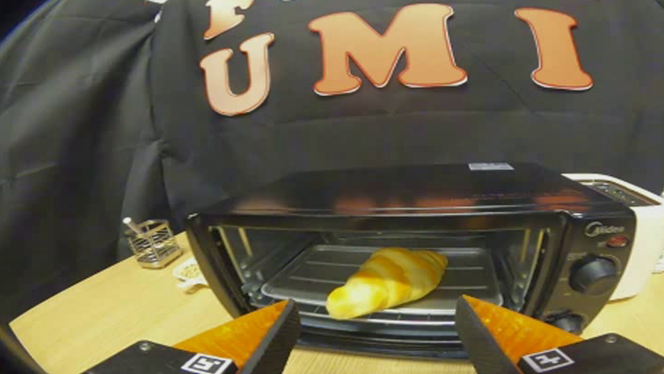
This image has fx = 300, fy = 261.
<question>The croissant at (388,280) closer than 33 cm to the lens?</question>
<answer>yes</answer>
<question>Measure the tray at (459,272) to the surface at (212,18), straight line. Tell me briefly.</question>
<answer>Straight line: 106.5 cm.</answer>
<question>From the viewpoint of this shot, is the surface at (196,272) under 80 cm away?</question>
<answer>yes</answer>
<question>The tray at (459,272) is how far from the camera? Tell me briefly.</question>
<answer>Close to 28.7 cm.</answer>
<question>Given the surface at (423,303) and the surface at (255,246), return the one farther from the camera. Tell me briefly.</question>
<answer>The surface at (255,246).</answer>
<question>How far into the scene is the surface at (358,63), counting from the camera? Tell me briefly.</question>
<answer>The surface at (358,63) sits about 67.0 cm away.</answer>
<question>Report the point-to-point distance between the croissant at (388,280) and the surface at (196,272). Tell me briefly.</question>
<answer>Roughly 38.6 cm.</answer>
